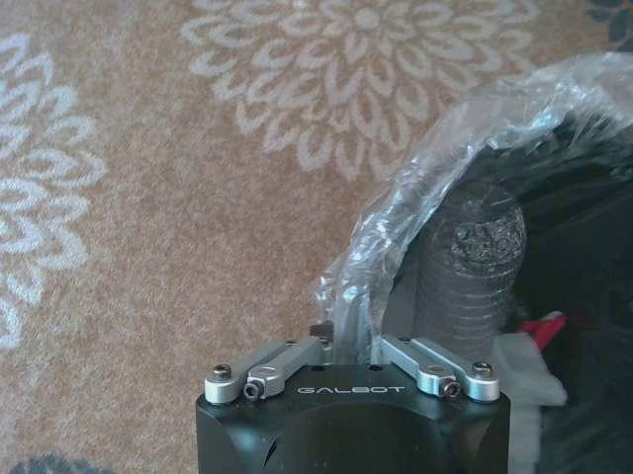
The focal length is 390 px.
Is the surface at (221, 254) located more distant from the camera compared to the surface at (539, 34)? Nope
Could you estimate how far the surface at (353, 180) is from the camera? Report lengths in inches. Roughly 17.7 in
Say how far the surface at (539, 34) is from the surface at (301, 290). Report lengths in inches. Roughly 18.1 in
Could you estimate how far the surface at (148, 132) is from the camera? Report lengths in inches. Roughly 17.7 in
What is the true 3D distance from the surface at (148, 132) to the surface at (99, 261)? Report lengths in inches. Roughly 6.2 in
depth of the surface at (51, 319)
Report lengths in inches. Roughly 15.7 in
